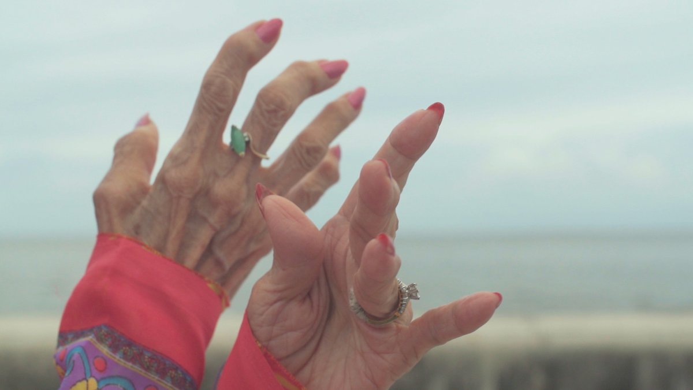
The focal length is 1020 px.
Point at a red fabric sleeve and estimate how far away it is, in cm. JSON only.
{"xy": [144, 309], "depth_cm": 55.5}
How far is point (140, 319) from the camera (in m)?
0.549
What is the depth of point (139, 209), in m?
0.618
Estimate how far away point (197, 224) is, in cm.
61.7
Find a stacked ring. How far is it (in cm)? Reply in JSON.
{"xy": [395, 314], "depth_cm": 46.1}
